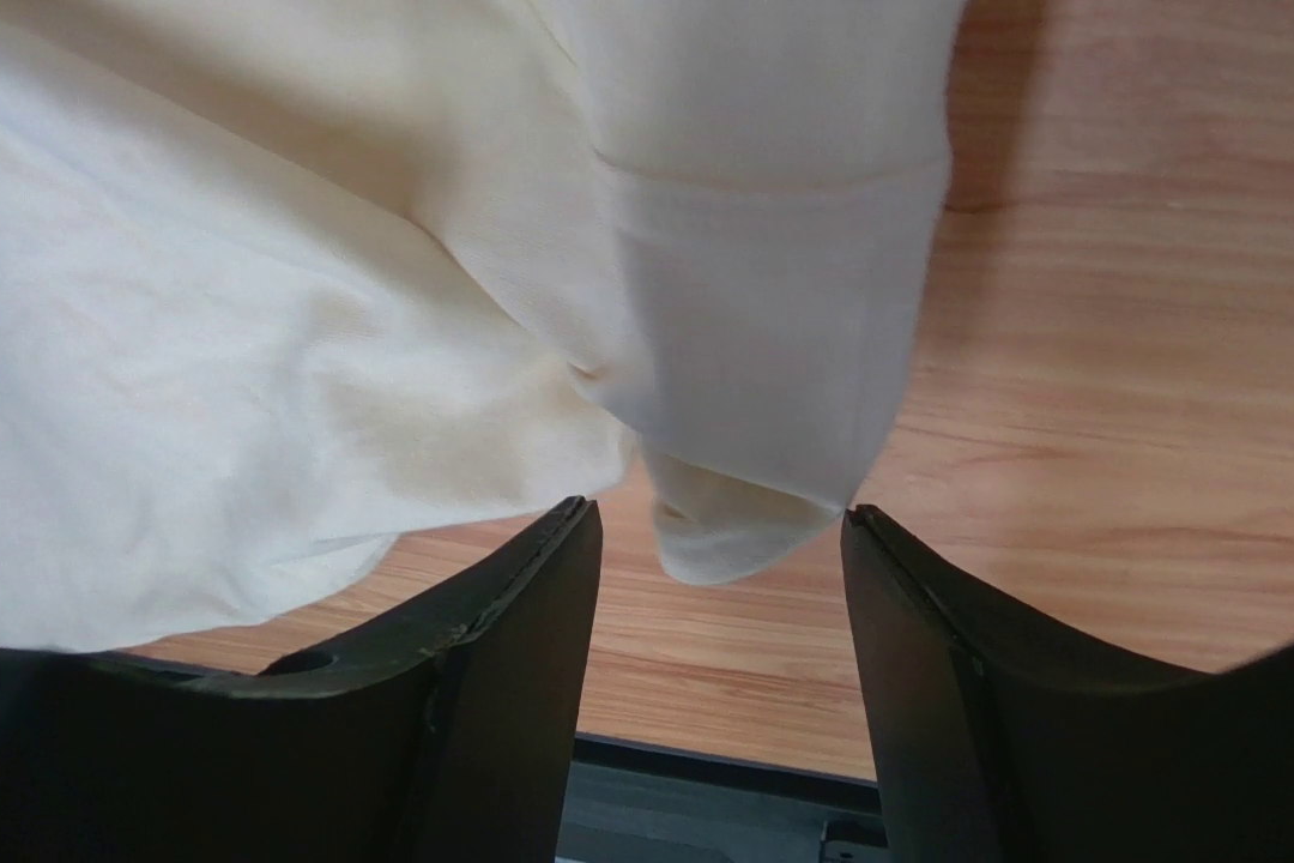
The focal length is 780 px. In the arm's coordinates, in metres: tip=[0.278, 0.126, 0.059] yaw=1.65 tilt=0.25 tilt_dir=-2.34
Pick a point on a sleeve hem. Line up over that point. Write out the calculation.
Sleeve hem: pixel (763, 306)
Going straight down, the gripper lands at: (740, 419)
Offset right in the image ~ 0.004 m
Offset up in the image ~ 0.028 m
Image right, in the arm's axes = (cos(yaw), sin(yaw)) = (cos(1.65), sin(1.65)) = (-0.079, 0.997)
Image up, in the arm's axes = (-sin(yaw), cos(yaw)) = (-0.997, -0.079)
Move = offset right * image right + offset up * image up = 0.004 * (-0.079, 0.997) + 0.028 * (-0.997, -0.079) = (-0.028, 0.002) m
Goal = tip + move = (0.278, 0.126) + (-0.028, 0.002) = (0.250, 0.128) m
Length of the move = sqrt((-0.028)**2 + 0.002**2) = 0.028 m
Lined up before the move (within 0.02 m)? 0.028 >= 0.02, so no
